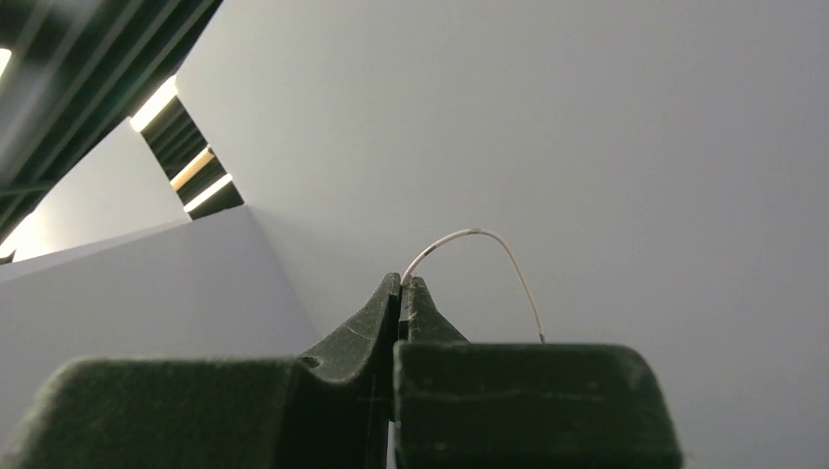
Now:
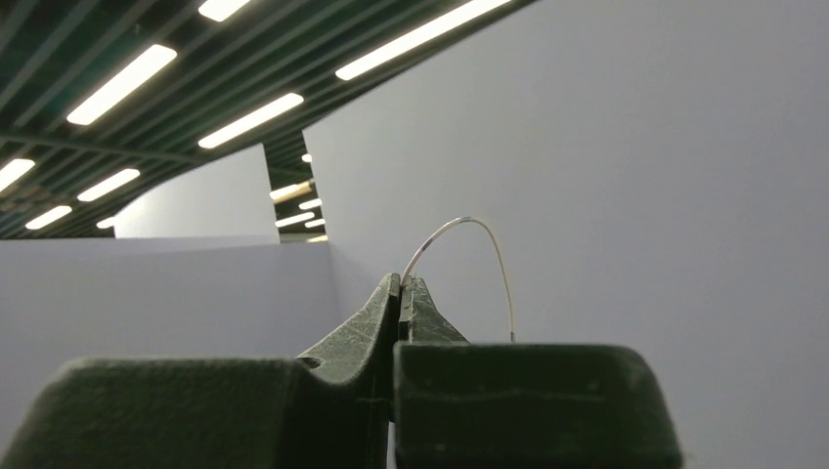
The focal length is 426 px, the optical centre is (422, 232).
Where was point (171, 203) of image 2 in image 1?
[59, 224]
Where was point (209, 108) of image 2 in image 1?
[91, 113]
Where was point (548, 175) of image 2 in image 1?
[466, 27]
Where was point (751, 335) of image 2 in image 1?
[762, 141]
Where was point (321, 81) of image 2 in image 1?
hidden
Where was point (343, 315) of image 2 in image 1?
[292, 283]
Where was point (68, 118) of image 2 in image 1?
out of view
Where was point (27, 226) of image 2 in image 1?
out of view
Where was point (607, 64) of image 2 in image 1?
out of view
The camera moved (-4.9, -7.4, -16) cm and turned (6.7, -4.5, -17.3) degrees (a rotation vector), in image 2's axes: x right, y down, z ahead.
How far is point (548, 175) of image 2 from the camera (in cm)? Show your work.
Same point in image 1: (466, 27)
Lens distortion: small
Without the rotation = (466, 27) rotated by (-6.7, 4.5, 17.3) degrees = (547, 108)
Shift in y = 108 − 175 = -67 px
Pixels from centre = 108 − 232 = -124 px
Depth = (focal length × move down − pixels from centre × move ahead) ÷ shift = (426 × (-7.4) − (-124) × (-16)) ÷ (-67) = (-3152.4 − 1984) ÷ (-67) = -5136.4 ÷ (-67) = 76.7 cm
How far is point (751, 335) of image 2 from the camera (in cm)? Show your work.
Same point in image 1: (762, 141)
Lens distortion: small
Without the rotation = (762, 141) rotated by (-6.7, 4.5, 17.3) degrees = (824, 303)
Shift in x = 824 − 751 = 73 px
Pixels from centre = 824 − 422 = 402 px
Depth = (focal length × move right − pixels from centre × move ahead) ÷ shift = (426 × (-4.9) − 402 × (-16)) ÷ 73 = (-2087.4 − (-6432)) ÷ 73 = 4344.6 ÷ 73 = 59.5 cm
